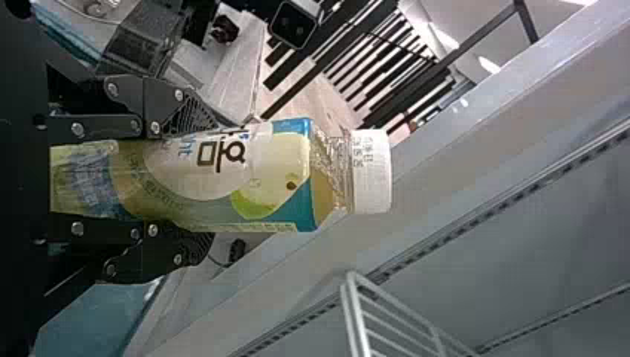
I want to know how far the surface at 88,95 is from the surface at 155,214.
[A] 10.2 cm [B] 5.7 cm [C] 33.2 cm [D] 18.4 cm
B
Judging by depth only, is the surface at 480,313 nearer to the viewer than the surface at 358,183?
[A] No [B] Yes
A
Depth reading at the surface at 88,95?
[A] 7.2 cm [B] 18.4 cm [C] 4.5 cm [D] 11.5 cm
D
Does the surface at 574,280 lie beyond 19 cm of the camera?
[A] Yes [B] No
A
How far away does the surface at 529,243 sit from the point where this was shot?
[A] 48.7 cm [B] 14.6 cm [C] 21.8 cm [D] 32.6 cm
D
